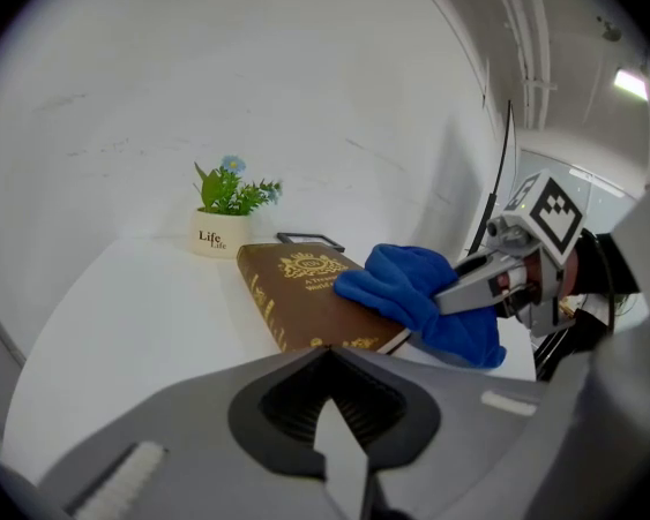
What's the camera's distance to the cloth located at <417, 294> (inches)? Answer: 5.7
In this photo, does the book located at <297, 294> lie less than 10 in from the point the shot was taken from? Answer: yes
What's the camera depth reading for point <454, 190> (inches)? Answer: 37.6
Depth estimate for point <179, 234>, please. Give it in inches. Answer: 11.9
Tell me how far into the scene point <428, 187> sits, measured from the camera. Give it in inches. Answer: 29.7
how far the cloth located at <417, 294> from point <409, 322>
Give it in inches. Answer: 1.1
